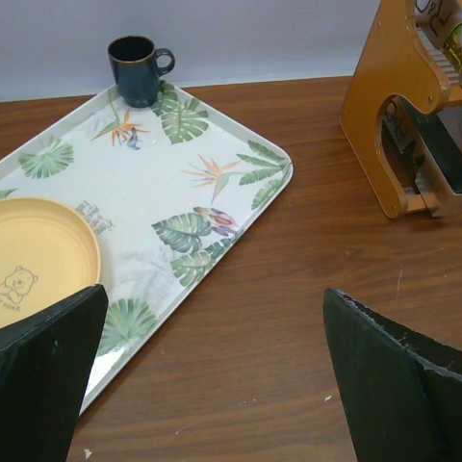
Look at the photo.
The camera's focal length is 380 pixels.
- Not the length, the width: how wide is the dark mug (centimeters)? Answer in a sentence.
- From the image, the width of the dark mug is estimated at 7.5 centimetres.
